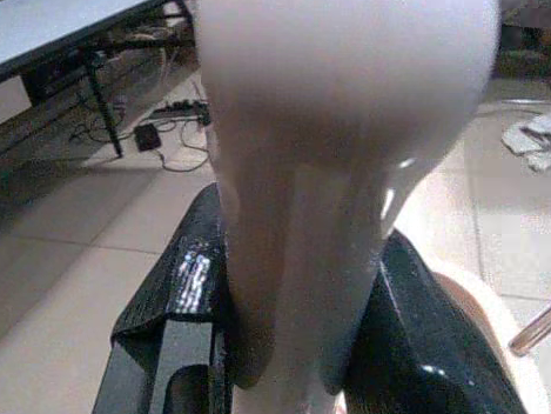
What distance separates the surface at x=194, y=272 from the camera (cm)?
6.7 centimetres.
Which has the lower depth value, the surface at x=150, y=6 or the surface at x=264, y=368?
The surface at x=264, y=368.
Camera distance of the surface at x=291, y=299 (cm)?
6.2 centimetres.
depth from camera for the surface at x=323, y=400
Give it in cm.
7.4 centimetres.
Please compute the straight-line distance between the surface at x=264, y=368 and the surface at x=114, y=356. Give it in cm.
2.2 centimetres.
Let me know the depth of the surface at x=349, y=302. Give it in cm.
6.2 centimetres.
Depth reading at the surface at x=114, y=356 (cm)?
6.6 centimetres.
Now find how far the surface at x=323, y=400 is from the surface at x=150, y=6. Give it in cm.
93.8 centimetres.
